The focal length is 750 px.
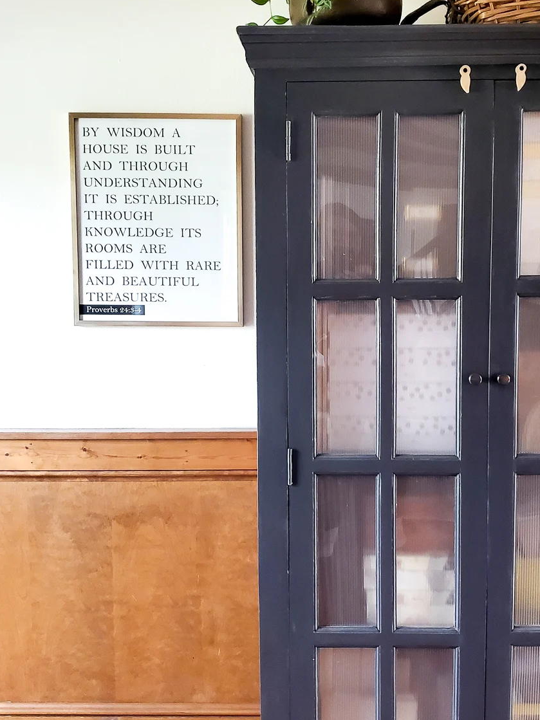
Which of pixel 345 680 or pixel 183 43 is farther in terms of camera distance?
pixel 183 43

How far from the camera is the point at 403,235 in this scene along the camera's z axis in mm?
1623

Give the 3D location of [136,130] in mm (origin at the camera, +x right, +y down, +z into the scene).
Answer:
(-366, -631, 2109)

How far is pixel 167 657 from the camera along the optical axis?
2.22 metres

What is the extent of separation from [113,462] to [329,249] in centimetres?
97

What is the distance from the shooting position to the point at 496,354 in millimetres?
1611

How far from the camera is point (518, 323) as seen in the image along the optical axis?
63.4 inches

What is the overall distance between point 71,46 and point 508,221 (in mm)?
1314

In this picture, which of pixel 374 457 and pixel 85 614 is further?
pixel 85 614

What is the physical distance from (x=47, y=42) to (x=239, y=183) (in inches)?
25.7

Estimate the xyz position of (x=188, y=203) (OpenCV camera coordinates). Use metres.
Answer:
(-0.23, -0.44, 2.13)

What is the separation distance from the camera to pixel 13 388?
223 cm

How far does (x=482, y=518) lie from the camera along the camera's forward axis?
1.65 m

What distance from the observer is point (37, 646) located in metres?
2.26

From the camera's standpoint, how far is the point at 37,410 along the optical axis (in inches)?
87.8

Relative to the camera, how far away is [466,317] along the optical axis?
161 centimetres

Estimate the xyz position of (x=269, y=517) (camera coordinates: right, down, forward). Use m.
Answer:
(0.00, 0.35, 1.70)

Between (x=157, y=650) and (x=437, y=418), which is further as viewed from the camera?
(x=157, y=650)

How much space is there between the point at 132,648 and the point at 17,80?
64.7 inches

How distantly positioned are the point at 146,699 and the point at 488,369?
1.42m

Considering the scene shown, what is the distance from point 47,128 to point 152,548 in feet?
4.02
